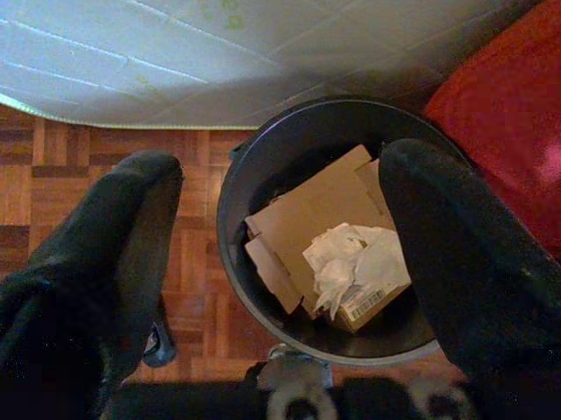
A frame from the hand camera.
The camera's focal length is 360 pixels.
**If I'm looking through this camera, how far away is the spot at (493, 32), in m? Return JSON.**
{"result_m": 0.323}

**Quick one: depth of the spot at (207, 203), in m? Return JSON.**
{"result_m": 0.682}

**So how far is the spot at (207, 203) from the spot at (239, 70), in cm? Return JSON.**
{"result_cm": 32.2}

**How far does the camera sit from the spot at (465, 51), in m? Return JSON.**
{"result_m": 0.355}

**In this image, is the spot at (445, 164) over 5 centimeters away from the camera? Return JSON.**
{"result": true}

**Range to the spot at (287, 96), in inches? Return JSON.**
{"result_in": 19.6}

